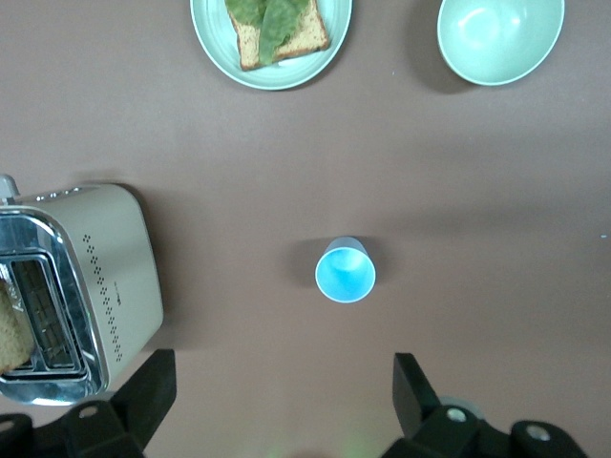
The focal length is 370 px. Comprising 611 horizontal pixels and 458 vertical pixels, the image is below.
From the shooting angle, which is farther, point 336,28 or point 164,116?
point 164,116

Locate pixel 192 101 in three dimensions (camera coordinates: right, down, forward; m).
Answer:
(-0.160, -0.182, 0.509)

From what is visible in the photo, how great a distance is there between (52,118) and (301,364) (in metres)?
0.533

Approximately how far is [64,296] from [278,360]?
339 millimetres

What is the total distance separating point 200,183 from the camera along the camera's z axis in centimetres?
54.2

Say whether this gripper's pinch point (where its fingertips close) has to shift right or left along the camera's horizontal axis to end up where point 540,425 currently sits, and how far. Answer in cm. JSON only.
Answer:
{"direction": "right", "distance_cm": 7.3}

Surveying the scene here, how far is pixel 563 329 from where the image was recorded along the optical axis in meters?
0.567

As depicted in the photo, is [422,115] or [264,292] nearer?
[422,115]

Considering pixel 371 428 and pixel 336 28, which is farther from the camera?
pixel 371 428

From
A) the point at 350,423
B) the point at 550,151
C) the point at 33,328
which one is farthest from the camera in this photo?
the point at 350,423

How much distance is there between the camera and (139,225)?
0.532m

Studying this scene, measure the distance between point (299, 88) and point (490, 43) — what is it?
0.800 ft

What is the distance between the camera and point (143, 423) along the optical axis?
0.124m

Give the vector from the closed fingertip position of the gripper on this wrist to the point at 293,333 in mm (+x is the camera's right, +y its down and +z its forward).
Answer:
(-14, 102, 439)

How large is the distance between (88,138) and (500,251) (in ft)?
2.048

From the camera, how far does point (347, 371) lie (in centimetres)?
61.7

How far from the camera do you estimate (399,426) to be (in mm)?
643

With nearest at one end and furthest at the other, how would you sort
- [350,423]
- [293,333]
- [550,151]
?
1. [550,151]
2. [293,333]
3. [350,423]

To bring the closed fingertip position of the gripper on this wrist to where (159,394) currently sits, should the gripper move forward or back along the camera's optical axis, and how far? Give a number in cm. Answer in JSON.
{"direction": "back", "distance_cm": 2.7}

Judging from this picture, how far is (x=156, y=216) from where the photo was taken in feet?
1.841

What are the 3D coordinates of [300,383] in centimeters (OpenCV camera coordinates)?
(-1.4, 25.6, 63.0)

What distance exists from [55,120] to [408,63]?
1.641 ft

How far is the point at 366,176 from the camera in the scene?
0.523m

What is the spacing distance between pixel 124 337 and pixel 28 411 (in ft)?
1.338

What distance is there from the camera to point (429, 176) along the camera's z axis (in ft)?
1.694

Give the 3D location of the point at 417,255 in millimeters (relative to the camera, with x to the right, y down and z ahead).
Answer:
(162, 33, 550)

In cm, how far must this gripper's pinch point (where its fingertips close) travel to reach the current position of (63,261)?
34.4
